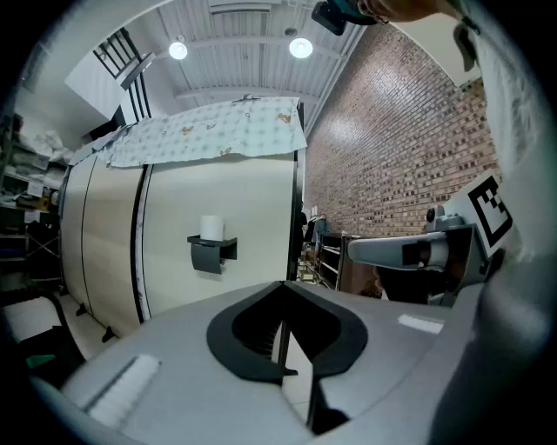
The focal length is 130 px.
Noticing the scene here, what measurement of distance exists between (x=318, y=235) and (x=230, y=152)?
9.048 ft

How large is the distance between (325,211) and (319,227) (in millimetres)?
637

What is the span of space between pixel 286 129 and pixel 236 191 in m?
0.372

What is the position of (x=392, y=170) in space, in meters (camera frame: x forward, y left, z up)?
(1.477, -1.611, 0.728)

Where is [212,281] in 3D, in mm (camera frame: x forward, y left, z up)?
(536, 306, -275)

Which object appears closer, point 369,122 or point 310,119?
point 369,122

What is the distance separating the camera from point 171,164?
1.944 feet

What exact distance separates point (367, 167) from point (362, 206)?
707 mm

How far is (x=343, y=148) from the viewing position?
105.30 inches

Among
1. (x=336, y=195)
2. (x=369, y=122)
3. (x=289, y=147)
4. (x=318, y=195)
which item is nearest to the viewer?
(x=289, y=147)

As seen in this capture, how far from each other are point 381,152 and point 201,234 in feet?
8.244

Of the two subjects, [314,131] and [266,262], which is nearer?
[266,262]

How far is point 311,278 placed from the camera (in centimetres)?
264.5

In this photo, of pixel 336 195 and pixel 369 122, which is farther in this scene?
pixel 336 195

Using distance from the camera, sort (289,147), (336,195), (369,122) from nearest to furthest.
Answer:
(289,147) → (369,122) → (336,195)

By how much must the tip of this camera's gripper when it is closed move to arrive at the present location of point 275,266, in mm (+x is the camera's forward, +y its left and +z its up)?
(415, 25, -133)

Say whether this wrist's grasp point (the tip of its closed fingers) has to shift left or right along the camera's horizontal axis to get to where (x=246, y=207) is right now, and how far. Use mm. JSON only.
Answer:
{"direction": "left", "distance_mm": 147}

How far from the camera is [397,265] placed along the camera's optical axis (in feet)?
0.299

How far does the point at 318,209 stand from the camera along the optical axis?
12.871 ft

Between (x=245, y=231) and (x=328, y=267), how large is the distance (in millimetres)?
2131

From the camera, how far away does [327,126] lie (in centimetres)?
335.5

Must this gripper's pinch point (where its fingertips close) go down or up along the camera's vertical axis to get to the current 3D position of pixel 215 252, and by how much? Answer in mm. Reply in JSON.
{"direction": "down", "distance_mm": 57}

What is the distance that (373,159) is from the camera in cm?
181.0

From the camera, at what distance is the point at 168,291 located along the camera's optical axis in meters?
0.548

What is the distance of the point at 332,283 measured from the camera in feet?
6.656

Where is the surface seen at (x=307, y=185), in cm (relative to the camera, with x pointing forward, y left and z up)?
(499.1, -110.3, 141.0)

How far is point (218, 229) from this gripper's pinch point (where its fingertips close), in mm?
452
